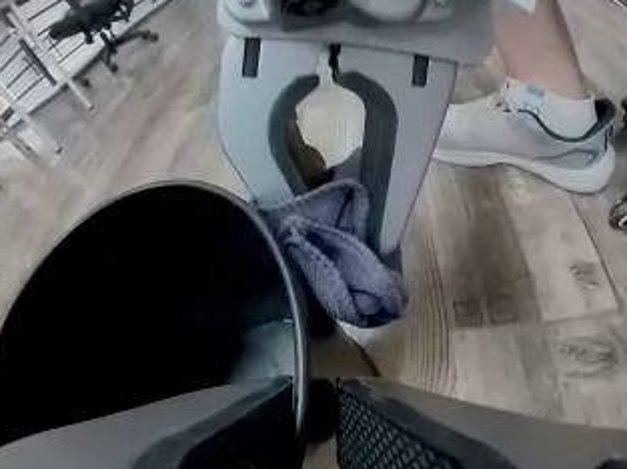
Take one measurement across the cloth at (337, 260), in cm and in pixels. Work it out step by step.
True size ≈ 6.5 cm
Opposite edges: (308, 192), (365, 327)
Apparent size = √((365 − 308)² + (327 − 192)²) = 147 px
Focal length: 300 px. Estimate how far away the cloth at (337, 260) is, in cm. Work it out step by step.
Depth = focal length × true size ÷ apparent size = 300 × 6.5 ÷ 147 = 13.3 cm
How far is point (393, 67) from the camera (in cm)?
10.7
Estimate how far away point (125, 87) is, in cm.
128.4
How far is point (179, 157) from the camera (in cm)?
68.9
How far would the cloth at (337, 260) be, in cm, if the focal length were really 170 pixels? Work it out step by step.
Depth = focal length × true size ÷ apparent size = 170 × 6.5 ÷ 147 = 7.5 cm
